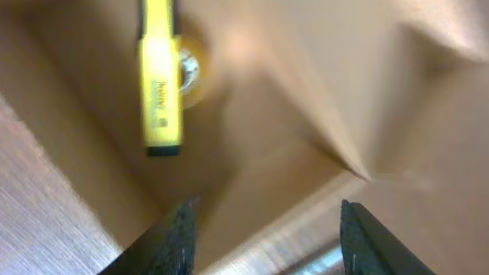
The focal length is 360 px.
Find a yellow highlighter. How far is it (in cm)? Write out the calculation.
Location: (157, 45)
Edge pixels: (139, 69), (177, 67)
Apparent span = √((177 − 139)² + (69 − 67)²) = 38 px
Physical span ≈ 2.6 cm
Depth = focal length × physical span ÷ apparent span = 360 × 2.6 ÷ 38 = 24.6 cm
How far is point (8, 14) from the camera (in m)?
0.231
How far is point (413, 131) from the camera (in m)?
0.355
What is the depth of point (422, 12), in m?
0.339
